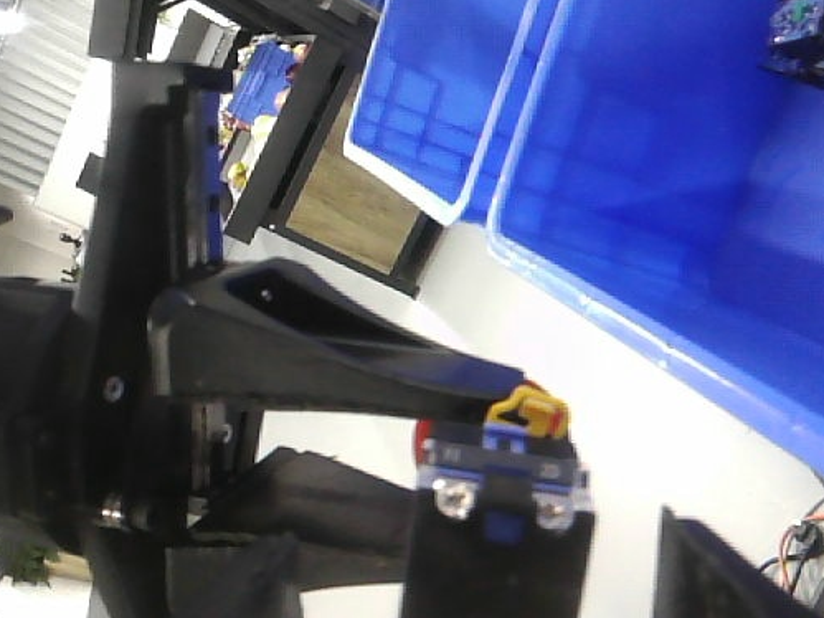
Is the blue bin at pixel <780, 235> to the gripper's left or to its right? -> right
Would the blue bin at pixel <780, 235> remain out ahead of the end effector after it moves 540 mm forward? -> No.
